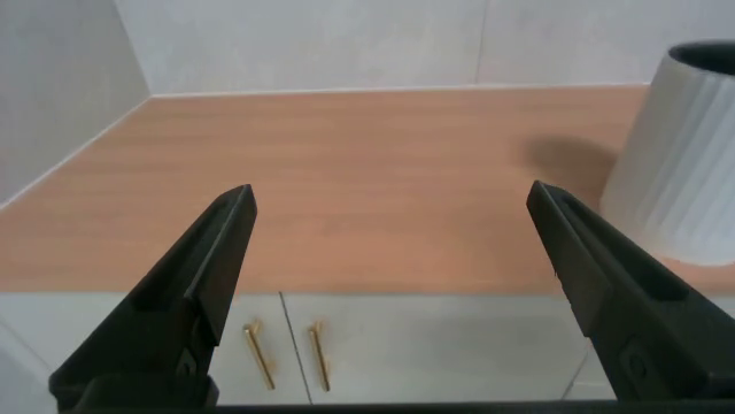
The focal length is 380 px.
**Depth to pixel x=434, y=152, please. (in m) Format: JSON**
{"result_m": 0.623}

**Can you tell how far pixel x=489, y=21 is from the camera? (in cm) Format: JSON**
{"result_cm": 77.6}

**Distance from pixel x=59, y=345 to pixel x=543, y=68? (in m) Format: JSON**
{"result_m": 1.027}

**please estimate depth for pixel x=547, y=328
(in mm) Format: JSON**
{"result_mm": 456}

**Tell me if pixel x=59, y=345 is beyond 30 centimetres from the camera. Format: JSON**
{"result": true}

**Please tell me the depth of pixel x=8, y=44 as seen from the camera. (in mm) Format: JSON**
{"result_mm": 565}

